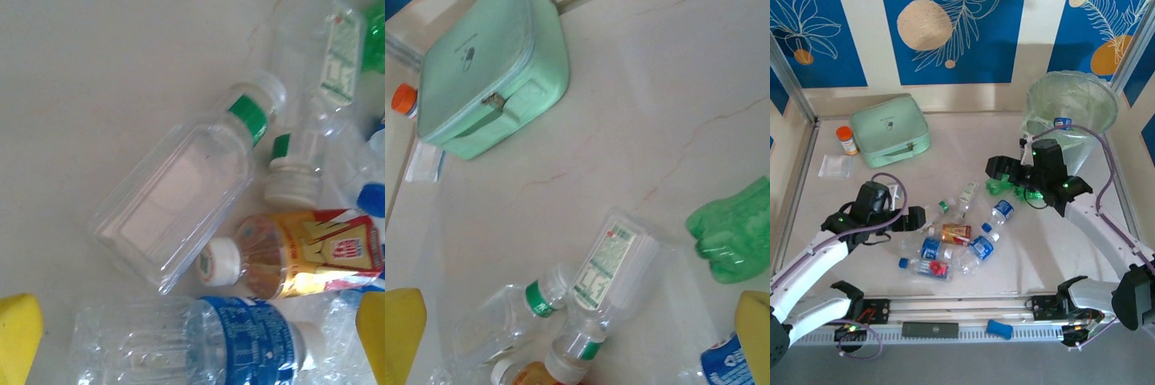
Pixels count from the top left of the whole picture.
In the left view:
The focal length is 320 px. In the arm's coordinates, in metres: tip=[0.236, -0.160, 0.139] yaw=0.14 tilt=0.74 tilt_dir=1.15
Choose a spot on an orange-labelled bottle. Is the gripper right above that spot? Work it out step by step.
Orange-labelled bottle: at (301, 257)
Spot straight below the gripper: (116, 275)
Error right in the image ≈ 0.101 m
Error up in the image ≈ 0.010 m
Image right, in the arm's axes = (cos(yaw), sin(yaw)) = (cos(0.14), sin(0.14)) = (0.990, 0.140)
Image up, in the arm's axes = (-sin(yaw), cos(yaw)) = (-0.140, 0.990)
Move = error right · image right + error up · image up = 0.101 · (0.990, 0.140) + 0.010 · (-0.140, 0.990) = (0.099, 0.024) m
Target = tip + move = (0.236, -0.160) + (0.099, 0.024) = (0.335, -0.136) m
Distance to move = √(0.099² + 0.024²) = 0.102 m
Lined up (within 0.02 m)? 0.102 ≥ 0.02, so no
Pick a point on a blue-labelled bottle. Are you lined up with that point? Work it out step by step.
Blue-labelled bottle: at (216, 336)
Spot straight below the gripper: (116, 275)
Error right in the image ≈ 0.046 m
Error up in the image ≈ -0.032 m
Image right, in the arm's axes = (cos(yaw), sin(yaw)) = (cos(0.14), sin(0.14)) = (0.990, 0.140)
Image up, in the arm's axes = (-sin(yaw), cos(yaw)) = (-0.140, 0.990)
Move = error right · image right + error up · image up = 0.046 · (0.990, 0.140) + (-0.032) · (-0.140, 0.990) = (0.050, -0.025) m
Target = tip + move = (0.236, -0.160) + (0.050, -0.025) = (0.286, -0.185) m
Distance to move = √(0.050² + (-0.025)²) = 0.056 m
Lined up (within 0.02 m)? 0.056 ≥ 0.02, so no
